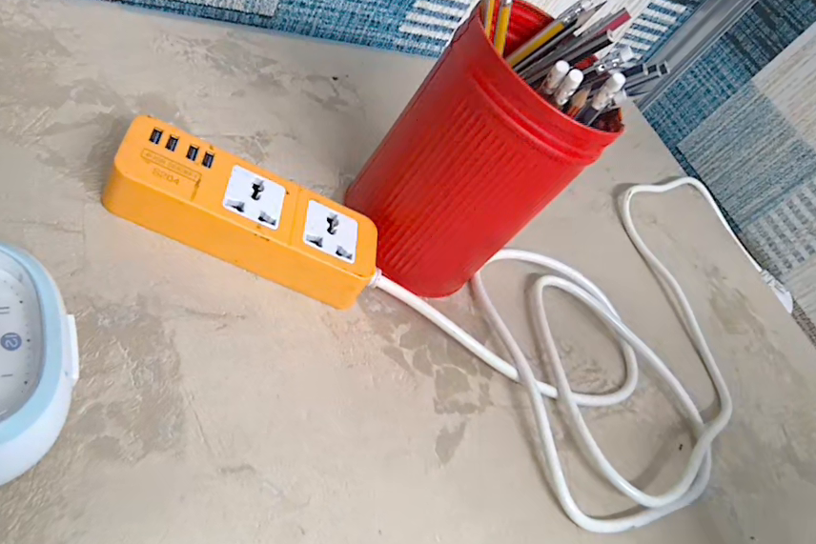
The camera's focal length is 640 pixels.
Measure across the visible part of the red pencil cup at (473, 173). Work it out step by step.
Physical span ≈ 14.6 cm
Opposite edges: (397, 281), (533, 89)
Span in pixels = sqrt((533 - 397)^2 + (281 - 89)^2) = 235 px
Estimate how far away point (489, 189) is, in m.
0.37
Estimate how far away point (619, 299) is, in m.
0.53
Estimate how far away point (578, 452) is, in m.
0.41
